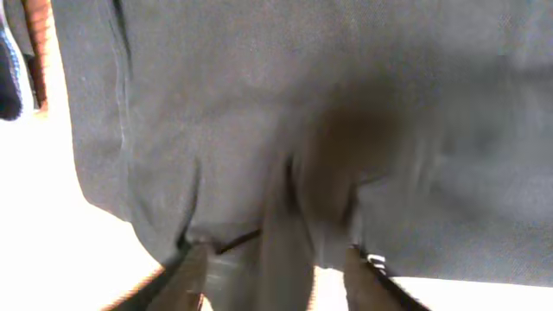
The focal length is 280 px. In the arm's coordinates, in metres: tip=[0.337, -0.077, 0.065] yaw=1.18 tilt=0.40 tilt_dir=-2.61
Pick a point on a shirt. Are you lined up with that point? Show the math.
Shirt: pixel (258, 103)
Spot straight below the gripper: (314, 191)
Gap right in the image ~ -0.034 m
Gap up in the image ~ 0.049 m
Image right, in the arm's axes = (cos(yaw), sin(yaw)) = (cos(1.18), sin(1.18)) = (0.381, 0.925)
Image up, in the arm's axes = (-sin(yaw), cos(yaw)) = (-0.925, 0.381)
Move = gap right * image right + gap up * image up = -0.034 * (0.381, 0.925) + 0.049 * (-0.925, 0.381) = (-0.058, -0.013) m
Target = tip + move = (0.337, -0.077) + (-0.058, -0.013) = (0.279, -0.090) m
Distance to move = sqrt((-0.058)**2 + (-0.013)**2) = 0.059 m
Lined up (within 0.02 m)? 0.059 >= 0.02, so no
